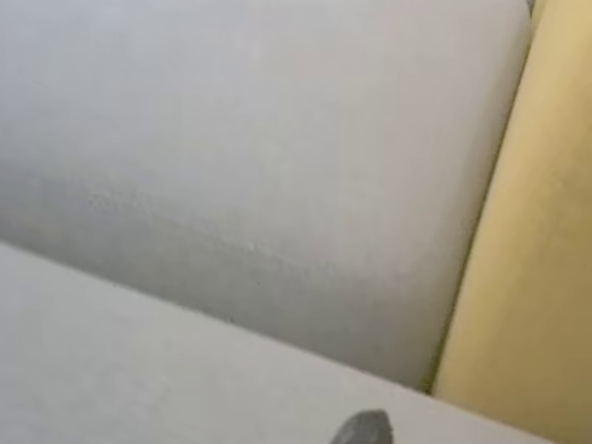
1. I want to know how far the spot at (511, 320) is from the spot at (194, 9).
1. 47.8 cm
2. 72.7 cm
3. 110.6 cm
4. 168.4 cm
1
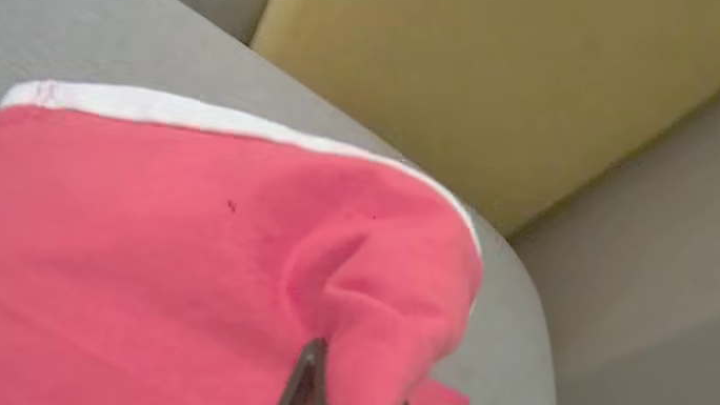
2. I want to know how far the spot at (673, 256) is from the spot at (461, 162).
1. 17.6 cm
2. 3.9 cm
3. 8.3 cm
1
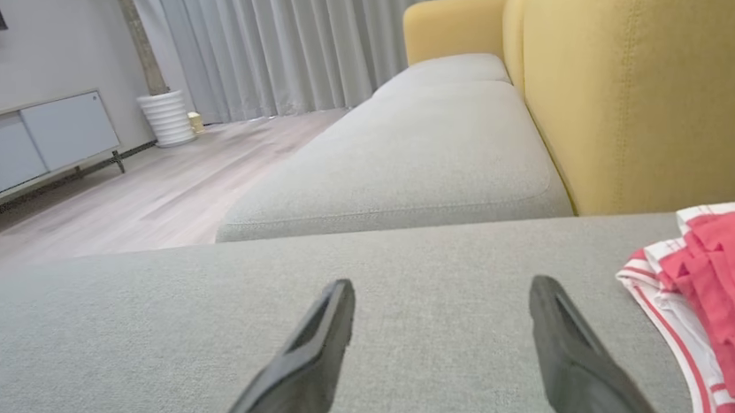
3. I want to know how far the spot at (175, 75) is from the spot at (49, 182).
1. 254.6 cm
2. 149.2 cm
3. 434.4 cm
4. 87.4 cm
2
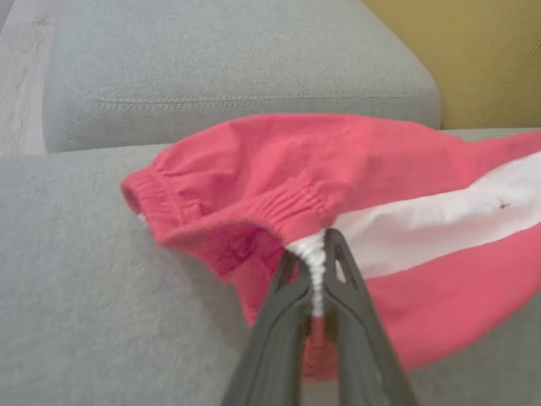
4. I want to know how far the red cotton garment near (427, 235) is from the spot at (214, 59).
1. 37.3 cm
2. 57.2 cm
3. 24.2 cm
1
